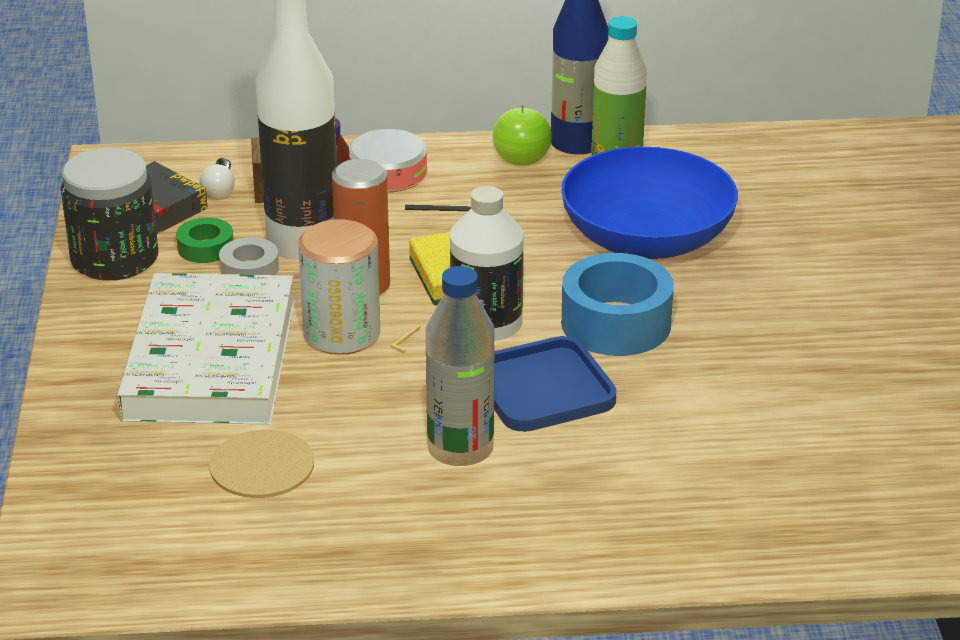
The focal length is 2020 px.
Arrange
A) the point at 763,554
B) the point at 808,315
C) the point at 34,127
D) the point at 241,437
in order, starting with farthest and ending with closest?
the point at 34,127 > the point at 808,315 > the point at 241,437 > the point at 763,554

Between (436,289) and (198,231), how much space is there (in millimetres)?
275

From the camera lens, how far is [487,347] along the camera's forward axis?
1.721 meters

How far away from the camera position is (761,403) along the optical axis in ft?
6.087

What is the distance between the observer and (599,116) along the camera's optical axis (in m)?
2.153

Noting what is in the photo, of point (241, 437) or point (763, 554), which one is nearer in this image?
point (763, 554)

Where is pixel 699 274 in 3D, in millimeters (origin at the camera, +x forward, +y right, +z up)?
(2033, 221, 46)

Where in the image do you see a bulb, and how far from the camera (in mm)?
(218, 179), 2127 mm

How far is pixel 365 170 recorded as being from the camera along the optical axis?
76.28 inches

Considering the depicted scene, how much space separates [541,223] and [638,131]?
0.505 feet

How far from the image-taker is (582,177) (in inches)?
83.21

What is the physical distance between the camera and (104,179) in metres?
1.972

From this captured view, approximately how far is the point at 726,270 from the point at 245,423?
1.729ft

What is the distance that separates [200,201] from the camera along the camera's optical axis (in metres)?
2.123

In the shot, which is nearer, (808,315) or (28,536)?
(28,536)

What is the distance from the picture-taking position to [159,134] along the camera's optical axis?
2597mm

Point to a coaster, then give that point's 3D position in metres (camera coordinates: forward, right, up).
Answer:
[261, 463], at (1.776, -0.192, -0.126)

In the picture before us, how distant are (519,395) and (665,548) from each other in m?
0.241

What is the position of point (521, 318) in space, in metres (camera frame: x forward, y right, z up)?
(1.952, 0.040, 0.001)
